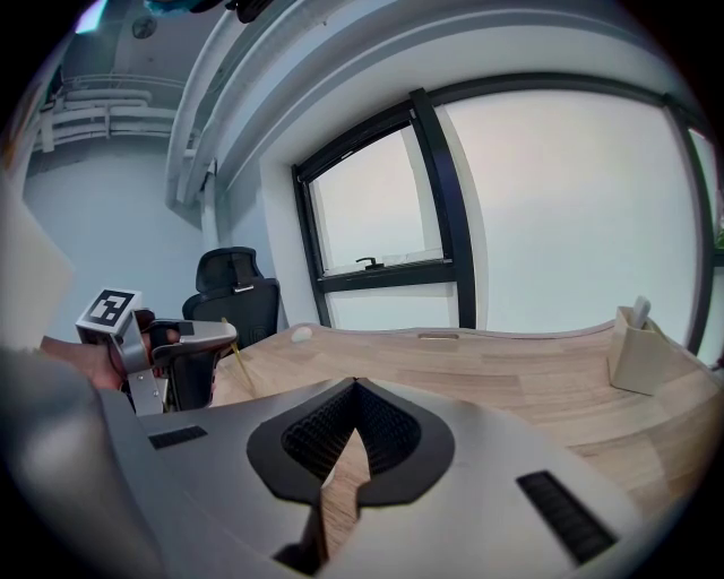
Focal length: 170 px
the point at (x=510, y=309) vs the point at (x=250, y=212) nearer camera	the point at (x=510, y=309)
the point at (x=407, y=276) camera range	794 mm
the point at (x=335, y=365) depth	410 mm
depth of the point at (x=318, y=145)	823 mm
the point at (x=373, y=351) depth value	450 mm
Distance (the point at (x=335, y=365), the point at (x=268, y=293))	599 mm
